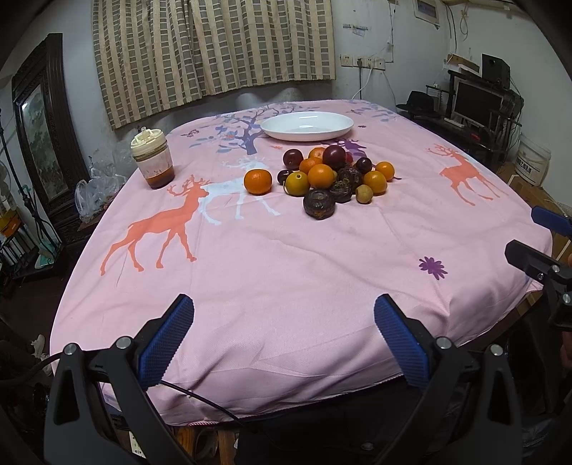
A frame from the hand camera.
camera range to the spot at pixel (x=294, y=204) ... 31.8 centimetres
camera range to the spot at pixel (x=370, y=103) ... 79.0 centimetres
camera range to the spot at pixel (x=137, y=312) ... 20.2 centimetres
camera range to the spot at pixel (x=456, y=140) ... 85.2 centimetres
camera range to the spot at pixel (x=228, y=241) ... 27.5 centimetres
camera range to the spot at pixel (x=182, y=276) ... 24.1 centimetres
